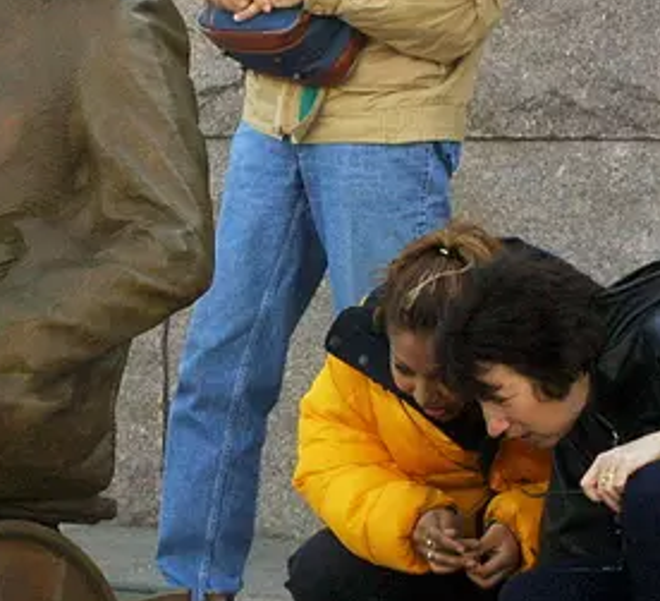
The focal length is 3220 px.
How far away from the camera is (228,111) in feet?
28.4

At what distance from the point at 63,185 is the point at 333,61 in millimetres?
1806

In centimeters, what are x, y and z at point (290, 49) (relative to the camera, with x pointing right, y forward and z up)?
(-8, 633, 49)

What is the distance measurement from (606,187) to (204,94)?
4.01 ft

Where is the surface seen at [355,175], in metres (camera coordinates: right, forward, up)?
(0.05, 6.43, 0.25)

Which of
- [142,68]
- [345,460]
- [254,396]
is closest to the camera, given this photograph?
[142,68]

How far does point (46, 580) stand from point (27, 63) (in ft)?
2.46

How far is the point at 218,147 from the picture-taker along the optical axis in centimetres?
868

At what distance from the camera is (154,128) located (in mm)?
4603

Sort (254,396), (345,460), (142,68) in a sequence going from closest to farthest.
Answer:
(142,68) < (345,460) < (254,396)

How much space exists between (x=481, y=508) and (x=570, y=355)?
0.64 meters

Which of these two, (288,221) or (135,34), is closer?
(135,34)

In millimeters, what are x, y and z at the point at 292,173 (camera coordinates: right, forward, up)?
(-75, 6561, 258)

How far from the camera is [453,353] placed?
5.02m

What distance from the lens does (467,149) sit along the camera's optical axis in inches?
328

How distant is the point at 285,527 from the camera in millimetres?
8627

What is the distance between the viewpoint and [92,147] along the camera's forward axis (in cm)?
461

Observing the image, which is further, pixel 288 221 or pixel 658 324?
pixel 288 221

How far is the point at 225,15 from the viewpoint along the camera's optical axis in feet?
20.8

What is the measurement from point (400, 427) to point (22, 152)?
1.18m

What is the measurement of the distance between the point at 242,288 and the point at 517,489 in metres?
1.18

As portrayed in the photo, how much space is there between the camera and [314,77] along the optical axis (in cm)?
641

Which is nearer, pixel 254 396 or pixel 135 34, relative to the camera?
pixel 135 34
